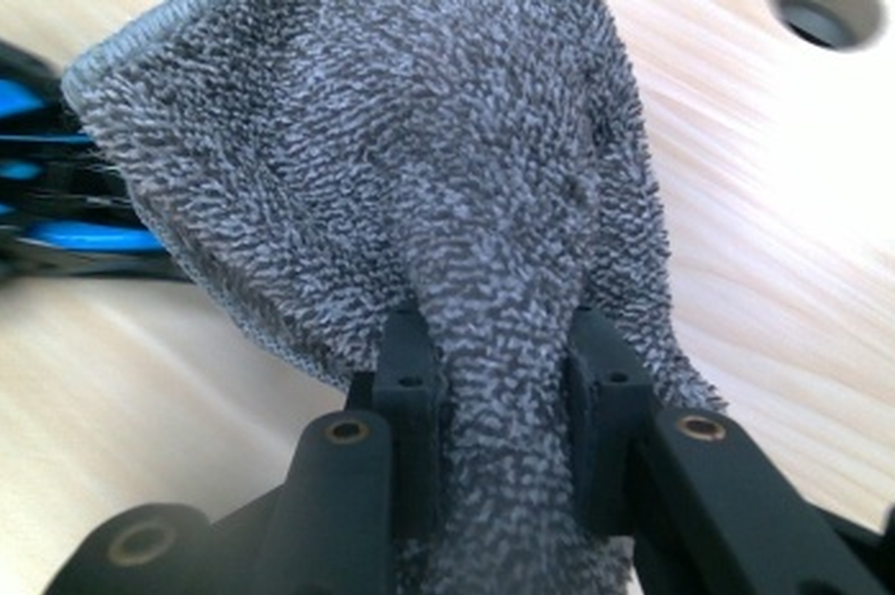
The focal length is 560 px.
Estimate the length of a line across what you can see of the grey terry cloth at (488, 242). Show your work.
Actual span ~ 9.3 cm
Endpoints: (300, 366), (645, 139)
Span in the image = sqrt((645 - 300)**2 + (366 - 139)**2) = 413 px
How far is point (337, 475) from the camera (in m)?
0.061
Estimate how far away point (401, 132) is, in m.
0.114
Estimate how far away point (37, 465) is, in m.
0.170
